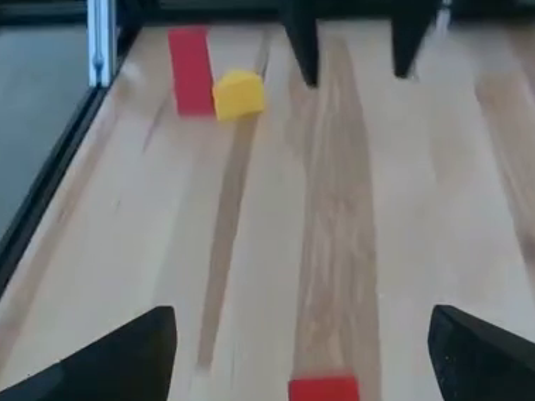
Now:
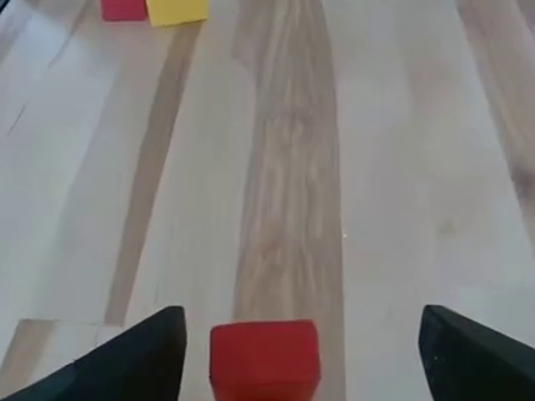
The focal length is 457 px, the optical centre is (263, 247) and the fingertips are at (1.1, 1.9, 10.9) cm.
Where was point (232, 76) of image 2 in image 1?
[285, 161]
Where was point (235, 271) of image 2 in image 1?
[294, 332]
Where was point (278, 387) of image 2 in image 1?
out of view
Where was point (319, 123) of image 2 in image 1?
[358, 201]
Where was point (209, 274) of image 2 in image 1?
[274, 335]
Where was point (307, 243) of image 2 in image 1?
[350, 307]
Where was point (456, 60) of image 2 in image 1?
[473, 137]
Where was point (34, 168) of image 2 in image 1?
[133, 246]
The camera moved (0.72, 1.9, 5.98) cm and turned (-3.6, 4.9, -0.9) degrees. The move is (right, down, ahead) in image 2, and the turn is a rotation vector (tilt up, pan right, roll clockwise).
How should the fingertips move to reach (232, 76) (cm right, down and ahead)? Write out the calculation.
In image 1: (285, 161)
Lens distortion: small
Without the rotation = (285, 161) rotated by (3.6, -4.9, 0.9) degrees = (248, 131)
Parallax in y = 131 - 76 = 55 px
Pixels from centre = 131 - 247 = -116 px
Depth = (focal length · move down - pixels from centre · move ahead) / parallax = (457 · 1.9 - (-116) · 5.98) / 55 = (868.3 - (-693.68)) / 55 = 1561.98 / 55 = 28.4 cm
Right of the camera = (x - centre x) · depth / focal length = (232 - 263) · 28.4 / 457 = -1.9 cm
Down from the camera = (y - centre y) · depth / focal length = (76 - 247) · 28.4 / 457 = -10.6 cm
From the fingertips = (right, down, depth) - fingertips = (-1.9, -10.6, 28.4) - (1.1, 1.9, 10.9) = (-3.0, -12.5, 17.5) cm
Between the fingers? no
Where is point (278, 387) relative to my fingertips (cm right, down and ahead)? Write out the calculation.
In image 1: out of view, so can't triangulate
Estimated depth ≈ 10.2 cm
Right of the camera = (x - centre x) · depth / focal length = (278 - 263) · 10.2 / 457 = 0.3 cm
Down from the camera = (y - centre y) · depth / focal length = (387 - 247) · 10.2 / 457 = 3.1 cm
From the fingertips = (right, down, depth) - fingertips = (0.3, 3.1, 10.2) - (1.1, 1.9, 10.9) = (-0.8, 1.2, -0.7) cm
Between the fingers? yes
